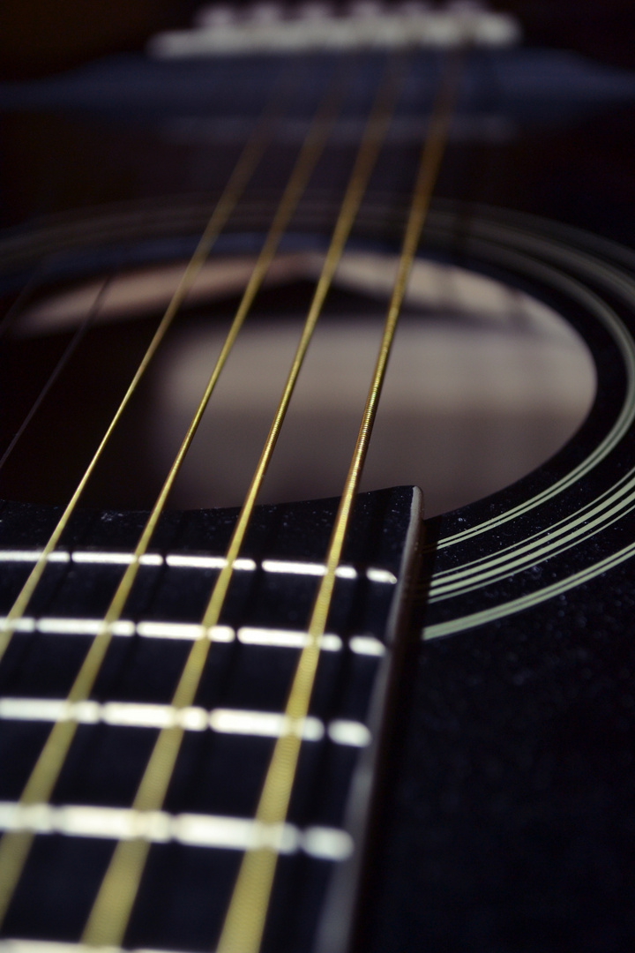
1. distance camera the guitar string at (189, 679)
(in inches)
6.3
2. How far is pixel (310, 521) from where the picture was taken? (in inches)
7.4
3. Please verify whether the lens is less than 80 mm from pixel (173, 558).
no
